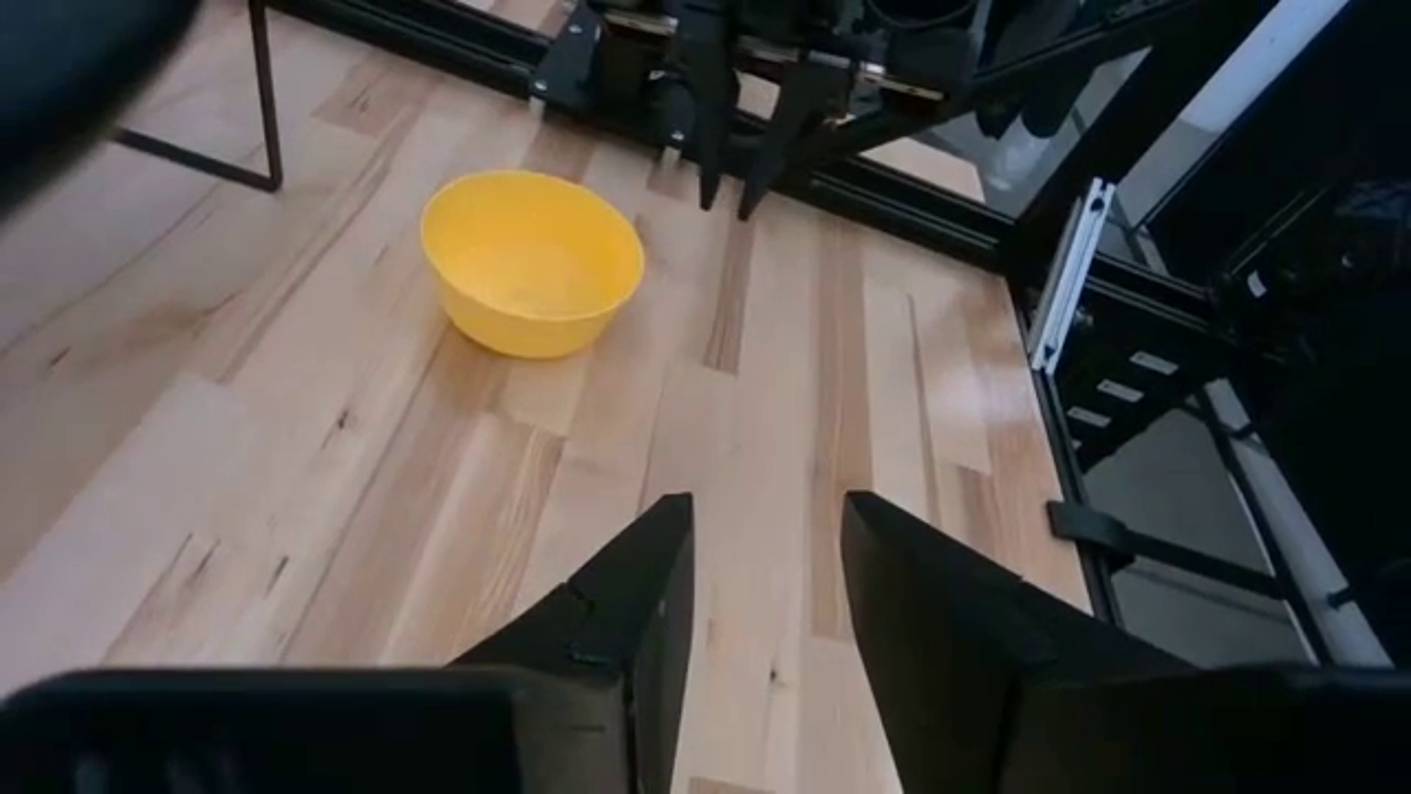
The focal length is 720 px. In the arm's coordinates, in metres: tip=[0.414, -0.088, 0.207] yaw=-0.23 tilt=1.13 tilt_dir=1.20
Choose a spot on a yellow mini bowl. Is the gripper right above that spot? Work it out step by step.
Yellow mini bowl: at (532, 245)
Going straight down, the gripper lands: below the picture
Gap right in the picture ≈ -0.071 m
Gap up in the picture ≈ 0.309 m
Picture right, in the arm's axes = (cos(yaw), sin(yaw)) = (cos(-0.23), sin(-0.23)) = (0.974, -0.228)
Picture up, in the arm's axes = (-sin(yaw), cos(yaw)) = (0.228, 0.974)
Move = gap right × picture right + gap up × picture up = -0.071 × (0.974, -0.228) + 0.309 × (0.228, 0.974) = (0.001, 0.317) m
Goal = tip + move = (0.414, -0.088) + (0.001, 0.317) = (0.415, 0.229) m
Length of the move = √(0.001² + 0.317²) = 0.317 m
Lined up (within 0.02 m)? 0.317 ≥ 0.02, so no
